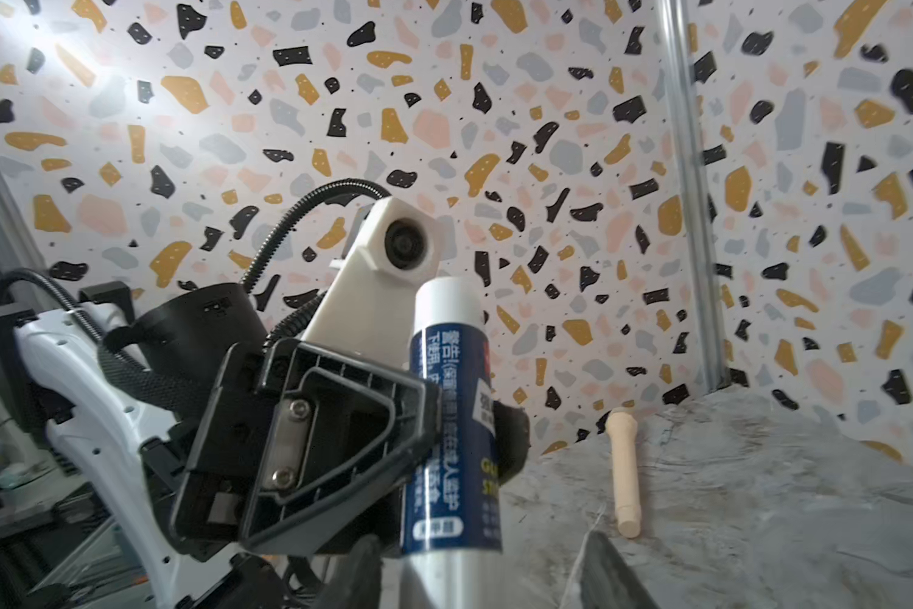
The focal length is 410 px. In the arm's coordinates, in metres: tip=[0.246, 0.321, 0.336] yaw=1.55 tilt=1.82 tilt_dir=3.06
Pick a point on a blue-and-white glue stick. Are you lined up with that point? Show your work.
Blue-and-white glue stick: pixel (452, 549)
Where the gripper would land, going straight down: (477, 555)
Gap right in the picture ≈ -0.005 m
Gap up in the picture ≈ -0.002 m
Picture right, in the arm's axes = (cos(yaw), sin(yaw)) = (cos(1.55), sin(1.55)) = (0.021, 1.000)
Picture up, in the arm's axes = (-sin(yaw), cos(yaw)) = (-1.000, 0.021)
Move = gap right × picture right + gap up × picture up = -0.005 × (0.021, 1.000) + (-0.002) × (-1.000, 0.021) = (0.002, -0.005) m
Target = tip + move = (0.246, 0.321) + (0.002, -0.005) = (0.248, 0.316) m
Length of the move = √(0.002² + (-0.005)²) = 0.005 m
Lined up (within 0.02 m)? 0.005 < 0.02, so yes
